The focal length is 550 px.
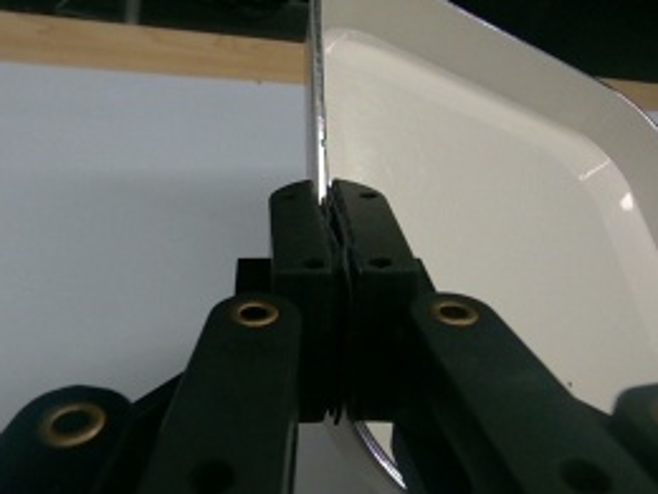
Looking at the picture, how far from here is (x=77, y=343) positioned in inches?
7.02

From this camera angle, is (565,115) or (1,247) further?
(565,115)

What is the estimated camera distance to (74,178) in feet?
0.763

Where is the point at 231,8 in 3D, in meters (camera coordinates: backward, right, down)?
(-2.028, -0.366, -0.885)

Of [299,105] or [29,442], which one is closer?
[29,442]

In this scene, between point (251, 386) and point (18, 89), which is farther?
point (18, 89)

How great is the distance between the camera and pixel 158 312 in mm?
197

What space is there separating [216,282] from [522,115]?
6.00 inches

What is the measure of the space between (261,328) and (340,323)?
0.064ft

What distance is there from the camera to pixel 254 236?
0.243m

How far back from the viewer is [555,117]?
0.255 m

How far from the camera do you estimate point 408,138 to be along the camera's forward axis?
208 mm

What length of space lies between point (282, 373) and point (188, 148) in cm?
22.9

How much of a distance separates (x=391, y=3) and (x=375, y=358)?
6.90 inches

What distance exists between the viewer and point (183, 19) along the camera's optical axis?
1843mm

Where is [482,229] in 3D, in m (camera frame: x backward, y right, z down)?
(-0.198, 0.053, -0.006)

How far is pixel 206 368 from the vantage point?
2.54 inches
